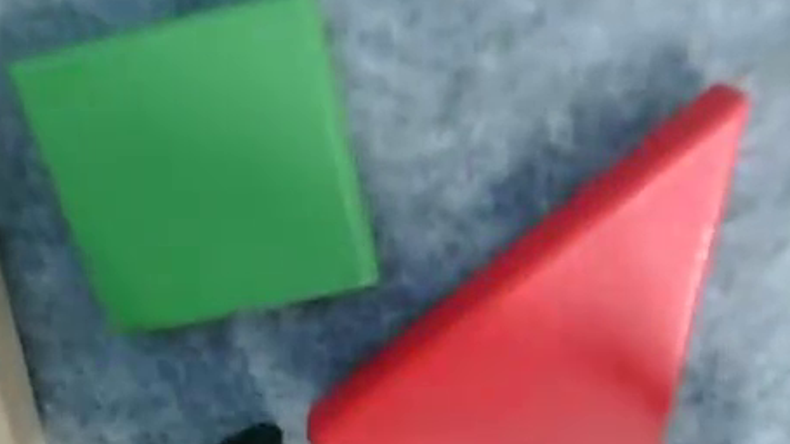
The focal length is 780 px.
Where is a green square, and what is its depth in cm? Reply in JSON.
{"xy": [198, 153], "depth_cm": 9.0}
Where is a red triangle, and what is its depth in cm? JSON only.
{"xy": [537, 425], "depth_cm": 10.6}
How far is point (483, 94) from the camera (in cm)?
9.6
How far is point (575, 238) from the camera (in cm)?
9.5
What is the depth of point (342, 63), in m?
0.095
